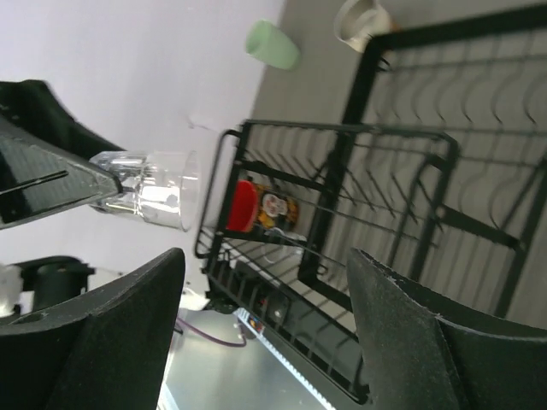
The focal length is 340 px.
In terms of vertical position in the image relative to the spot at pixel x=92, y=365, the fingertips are further up.
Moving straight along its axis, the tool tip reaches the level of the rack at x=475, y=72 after 34.1 cm.
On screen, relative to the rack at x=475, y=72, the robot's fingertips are lower.
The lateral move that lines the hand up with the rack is 27.4 cm to the right.
